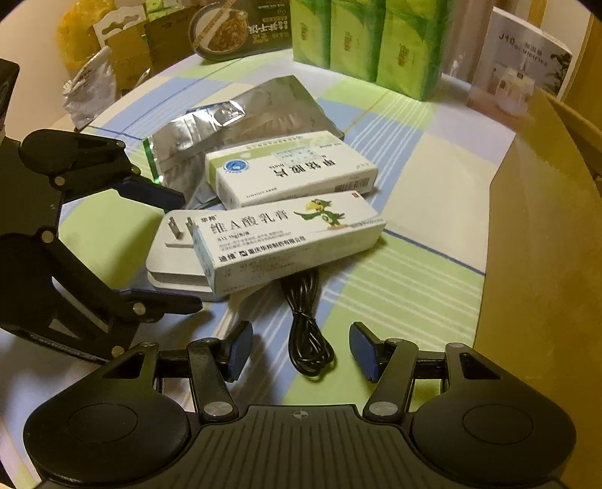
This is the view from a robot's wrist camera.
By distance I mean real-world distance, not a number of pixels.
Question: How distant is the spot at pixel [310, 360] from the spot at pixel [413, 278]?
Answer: 97 mm

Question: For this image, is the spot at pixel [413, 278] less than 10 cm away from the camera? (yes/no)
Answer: No

